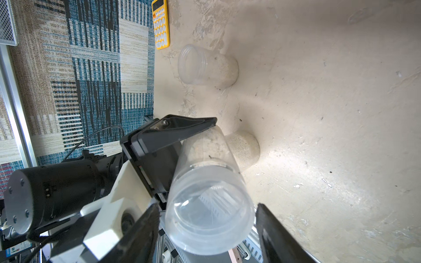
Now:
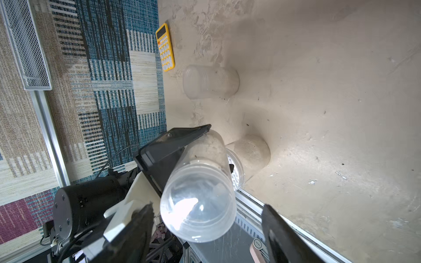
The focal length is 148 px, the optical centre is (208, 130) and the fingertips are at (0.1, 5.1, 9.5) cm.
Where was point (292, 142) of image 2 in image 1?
[284, 143]
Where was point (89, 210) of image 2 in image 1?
[58, 200]
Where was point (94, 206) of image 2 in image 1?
[65, 196]
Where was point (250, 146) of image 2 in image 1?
[241, 143]
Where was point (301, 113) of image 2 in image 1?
[298, 116]
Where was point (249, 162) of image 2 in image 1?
[237, 159]
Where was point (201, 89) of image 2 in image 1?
[198, 74]
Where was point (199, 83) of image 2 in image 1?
[196, 68]
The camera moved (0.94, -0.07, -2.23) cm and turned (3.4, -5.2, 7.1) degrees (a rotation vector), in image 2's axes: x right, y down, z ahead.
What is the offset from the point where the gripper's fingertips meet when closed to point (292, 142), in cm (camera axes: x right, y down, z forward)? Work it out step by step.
Match in image 1: (284, 143)
Lens distortion: small
Corrected for the turn = (284, 143) rotated by (-3.4, 5.2, -7.1) degrees = (304, 142)
Parallax in x = 304 - 292 = 12 px
Pixels from centre = 304 - 208 = 96 px
Depth = (focal length * move right - pixels from centre * move ahead) / parallax = (148 * 0.94 - 96 * (-2.23)) / 12 = (139.12 - (-214.08)) / 12 = 353.2 / 12 = 29.4 cm
Right of the camera ~ 16.8 cm
Down from the camera ~ 2.2 cm
From the fingertips = (right, down, depth) - fingertips = (16.8, 2.2, 29.4) - (0.1, 5.1, 9.5) = (16.7, -2.9, 19.9) cm
Would closing now pinch that exact spot? no
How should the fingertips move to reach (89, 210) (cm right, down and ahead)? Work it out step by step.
Match in image 1: (58, 200)
Lens distortion: small
Corrected for the turn = (58, 200) rotated by (-3.4, 5.2, -7.1) degrees = (88, 221)
Parallax in y = 221 - 210 = 11 px
Pixels from centre = 221 - 130 = 91 px
Depth = (focal length * move down - pixels from centre * move ahead) / parallax = (148 * (-0.07) - 91 * (-2.23)) / 11 = (-10.36 - (-202.93)) / 11 = 192.57 / 11 = 17.5 cm
Right of the camera ~ -14.0 cm
Down from the camera ~ 8.9 cm
From the fingertips = (right, down, depth) - fingertips = (-14.0, 8.9, 17.5) - (0.1, 5.1, 9.5) = (-14.1, 3.8, 8.0) cm
Would closing now pinch that exact spot? no
